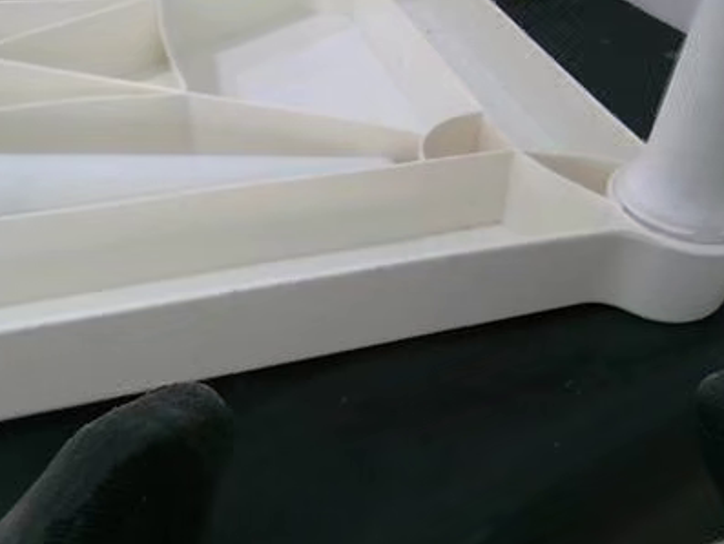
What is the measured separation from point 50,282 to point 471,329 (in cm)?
14.7

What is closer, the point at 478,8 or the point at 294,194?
the point at 294,194

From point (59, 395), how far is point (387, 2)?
270 mm

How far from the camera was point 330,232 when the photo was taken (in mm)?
283

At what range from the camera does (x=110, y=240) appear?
10.02 inches

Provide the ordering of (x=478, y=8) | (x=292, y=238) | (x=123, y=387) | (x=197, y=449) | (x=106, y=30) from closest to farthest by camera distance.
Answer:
(x=197, y=449), (x=123, y=387), (x=292, y=238), (x=106, y=30), (x=478, y=8)

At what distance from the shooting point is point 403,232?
0.30 meters

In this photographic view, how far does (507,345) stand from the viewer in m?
0.26

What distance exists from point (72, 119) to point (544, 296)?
0.19 m

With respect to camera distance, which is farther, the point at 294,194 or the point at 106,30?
the point at 106,30

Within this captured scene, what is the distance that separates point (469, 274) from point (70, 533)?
7.76 inches

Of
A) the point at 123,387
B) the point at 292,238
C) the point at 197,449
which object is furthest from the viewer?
the point at 292,238

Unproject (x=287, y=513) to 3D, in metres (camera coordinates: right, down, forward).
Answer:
(-0.021, 0.068, 0.208)

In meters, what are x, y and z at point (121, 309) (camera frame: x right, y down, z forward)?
(-0.068, 0.011, 0.218)

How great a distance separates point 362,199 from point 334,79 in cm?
14.1

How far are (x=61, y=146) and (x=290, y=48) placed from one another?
0.17 meters

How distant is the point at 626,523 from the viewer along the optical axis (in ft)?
0.76

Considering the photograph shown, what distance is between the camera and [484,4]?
0.42 metres

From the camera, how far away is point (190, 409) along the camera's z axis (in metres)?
0.09

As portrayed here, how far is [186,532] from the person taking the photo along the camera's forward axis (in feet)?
0.27

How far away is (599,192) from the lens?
286 millimetres

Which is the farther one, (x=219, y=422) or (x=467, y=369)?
(x=467, y=369)

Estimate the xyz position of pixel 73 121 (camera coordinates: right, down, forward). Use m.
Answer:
(-0.110, -0.057, 0.297)
